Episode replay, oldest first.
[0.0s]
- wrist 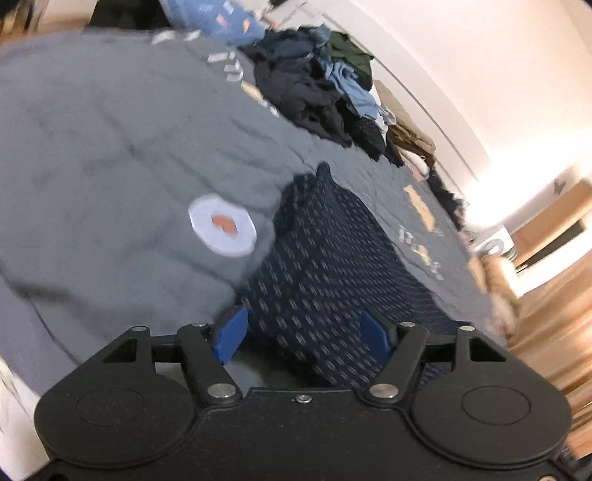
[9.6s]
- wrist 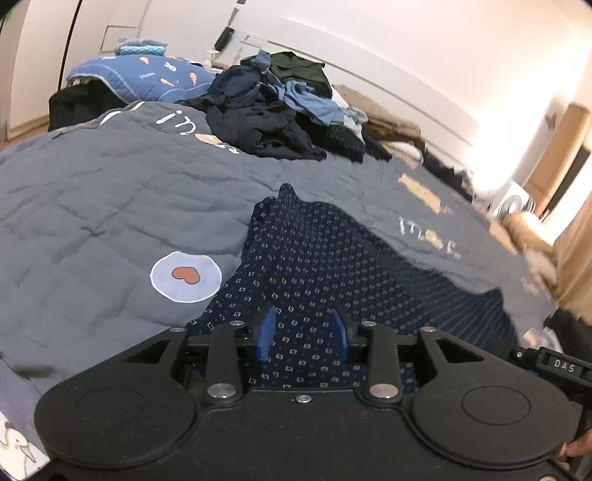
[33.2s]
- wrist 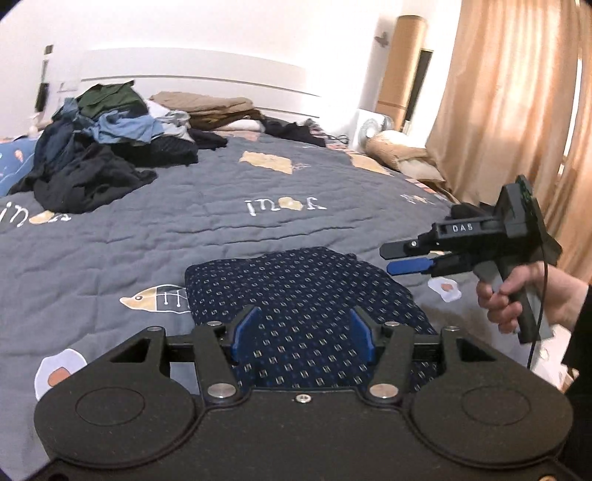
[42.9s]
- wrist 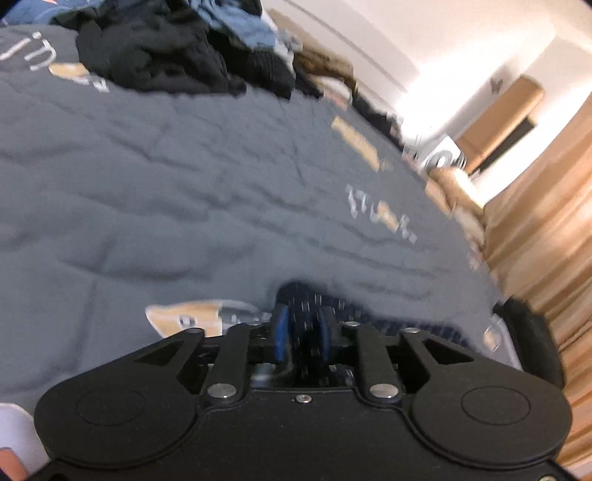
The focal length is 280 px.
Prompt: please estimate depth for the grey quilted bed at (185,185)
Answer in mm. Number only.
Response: 213

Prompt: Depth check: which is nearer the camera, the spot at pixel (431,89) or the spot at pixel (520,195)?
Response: spot at pixel (520,195)

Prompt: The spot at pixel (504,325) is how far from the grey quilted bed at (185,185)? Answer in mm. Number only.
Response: 783

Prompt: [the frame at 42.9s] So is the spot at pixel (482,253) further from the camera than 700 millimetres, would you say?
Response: yep

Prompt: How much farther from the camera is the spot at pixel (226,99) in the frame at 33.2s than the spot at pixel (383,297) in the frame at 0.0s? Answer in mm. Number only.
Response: 1032

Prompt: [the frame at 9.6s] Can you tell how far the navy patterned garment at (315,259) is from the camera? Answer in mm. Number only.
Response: 300

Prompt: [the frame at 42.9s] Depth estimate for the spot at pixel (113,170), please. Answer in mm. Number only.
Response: 169

